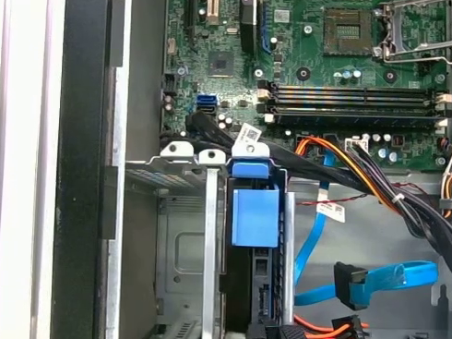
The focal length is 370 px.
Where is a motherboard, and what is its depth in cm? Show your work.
Pixel: (281, 54)
Opposite edges: (165, 72), (446, 72)
Span in pixels = 446 - 165 = 281 px
True span ≈ 24.2 cm
Depth = focal length × true span / span in pixels = 370 × 24.2 / 281 = 31.9 cm
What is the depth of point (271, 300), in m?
0.175
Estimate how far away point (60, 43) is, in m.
0.337
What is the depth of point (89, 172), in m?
0.153
